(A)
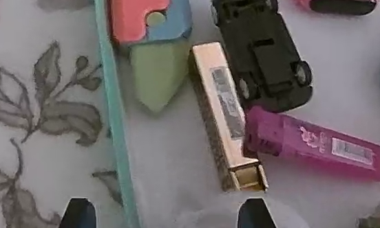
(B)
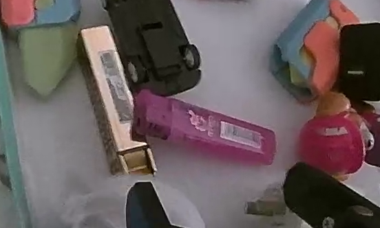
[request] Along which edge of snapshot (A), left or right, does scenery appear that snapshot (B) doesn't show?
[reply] Left
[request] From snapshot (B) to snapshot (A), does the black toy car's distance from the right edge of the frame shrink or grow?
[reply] Shrink
